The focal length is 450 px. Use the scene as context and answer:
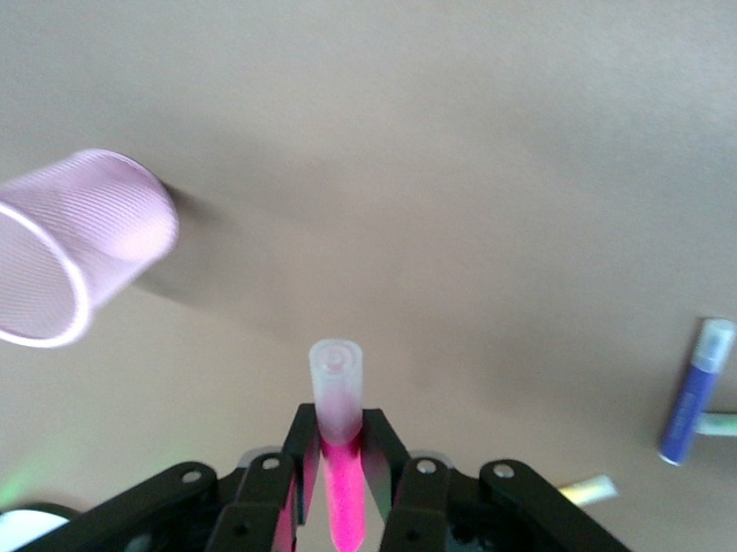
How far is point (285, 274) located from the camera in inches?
12.49

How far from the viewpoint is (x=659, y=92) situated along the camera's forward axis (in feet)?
0.75

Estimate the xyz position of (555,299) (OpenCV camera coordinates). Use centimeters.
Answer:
(12.3, 1.2, 29.8)

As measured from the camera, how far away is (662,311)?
0.954 feet

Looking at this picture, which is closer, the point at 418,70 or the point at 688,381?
the point at 418,70

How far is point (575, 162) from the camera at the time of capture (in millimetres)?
252

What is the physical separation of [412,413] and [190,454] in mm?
233

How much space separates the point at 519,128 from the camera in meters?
0.25

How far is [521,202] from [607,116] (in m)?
0.06

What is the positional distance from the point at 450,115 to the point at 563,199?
3.30 inches

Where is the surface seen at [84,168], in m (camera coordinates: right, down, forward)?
(-0.170, -0.067, 0.262)

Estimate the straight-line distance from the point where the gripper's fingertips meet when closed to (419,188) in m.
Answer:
0.17

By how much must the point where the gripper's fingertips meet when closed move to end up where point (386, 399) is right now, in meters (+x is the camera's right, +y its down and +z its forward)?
(0.022, 0.035, 0.201)

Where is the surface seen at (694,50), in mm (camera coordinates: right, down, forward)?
(159, -114, 218)

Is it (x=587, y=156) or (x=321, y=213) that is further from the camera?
(x=321, y=213)

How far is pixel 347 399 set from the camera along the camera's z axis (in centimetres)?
13.3

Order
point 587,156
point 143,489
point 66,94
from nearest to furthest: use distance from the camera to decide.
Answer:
point 143,489 → point 587,156 → point 66,94

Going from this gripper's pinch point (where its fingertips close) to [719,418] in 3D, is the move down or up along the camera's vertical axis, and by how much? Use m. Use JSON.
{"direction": "down", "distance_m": 0.038}

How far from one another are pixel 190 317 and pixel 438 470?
0.928 ft

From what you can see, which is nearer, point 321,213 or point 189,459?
point 321,213

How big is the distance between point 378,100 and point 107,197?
164mm

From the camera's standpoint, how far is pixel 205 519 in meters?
0.11

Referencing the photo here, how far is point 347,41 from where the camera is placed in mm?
237

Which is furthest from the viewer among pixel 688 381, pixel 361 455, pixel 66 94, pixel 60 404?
pixel 60 404

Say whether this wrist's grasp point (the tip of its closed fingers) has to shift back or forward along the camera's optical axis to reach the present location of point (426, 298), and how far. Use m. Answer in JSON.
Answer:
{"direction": "forward", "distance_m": 0.147}

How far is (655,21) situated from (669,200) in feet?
0.31

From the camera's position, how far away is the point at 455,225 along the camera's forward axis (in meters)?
0.28
